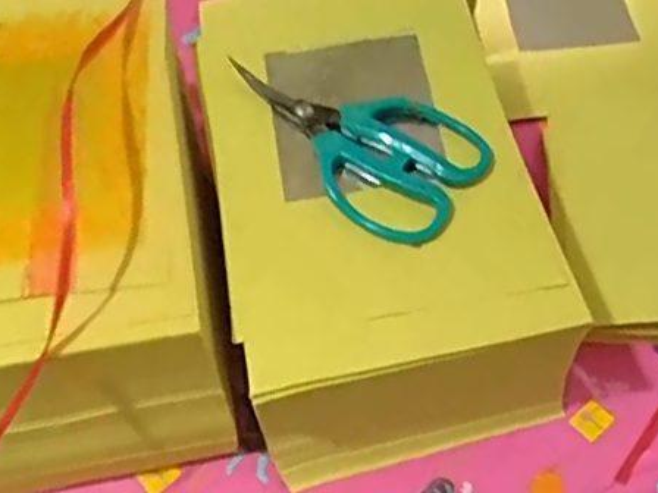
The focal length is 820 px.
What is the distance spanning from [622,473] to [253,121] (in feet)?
0.921

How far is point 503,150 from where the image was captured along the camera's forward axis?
0.439 m

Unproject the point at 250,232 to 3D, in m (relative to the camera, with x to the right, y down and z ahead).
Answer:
(-0.041, -0.007, 0.430)

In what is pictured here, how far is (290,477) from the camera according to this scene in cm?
45.5

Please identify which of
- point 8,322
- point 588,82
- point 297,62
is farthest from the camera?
point 588,82

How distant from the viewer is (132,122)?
0.431 metres

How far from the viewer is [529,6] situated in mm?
661

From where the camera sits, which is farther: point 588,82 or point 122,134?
point 588,82

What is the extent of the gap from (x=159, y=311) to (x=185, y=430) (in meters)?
0.089

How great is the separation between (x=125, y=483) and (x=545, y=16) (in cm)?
47.0

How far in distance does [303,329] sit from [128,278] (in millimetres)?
85

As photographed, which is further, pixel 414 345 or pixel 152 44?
pixel 152 44

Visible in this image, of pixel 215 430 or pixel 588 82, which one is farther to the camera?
pixel 588 82

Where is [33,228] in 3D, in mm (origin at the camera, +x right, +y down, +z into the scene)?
(-142, -9, 397)

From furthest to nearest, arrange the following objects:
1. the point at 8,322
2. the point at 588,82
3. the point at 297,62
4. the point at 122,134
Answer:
1. the point at 588,82
2. the point at 297,62
3. the point at 122,134
4. the point at 8,322

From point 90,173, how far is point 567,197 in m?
0.291

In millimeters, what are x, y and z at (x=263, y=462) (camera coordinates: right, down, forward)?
(-37, 122, 463)

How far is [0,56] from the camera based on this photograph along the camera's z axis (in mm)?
461

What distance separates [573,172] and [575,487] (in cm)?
19.5

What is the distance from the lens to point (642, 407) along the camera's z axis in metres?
0.467

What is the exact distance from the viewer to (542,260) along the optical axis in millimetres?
397

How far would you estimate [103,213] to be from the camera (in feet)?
1.316

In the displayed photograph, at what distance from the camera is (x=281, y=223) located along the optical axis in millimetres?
427
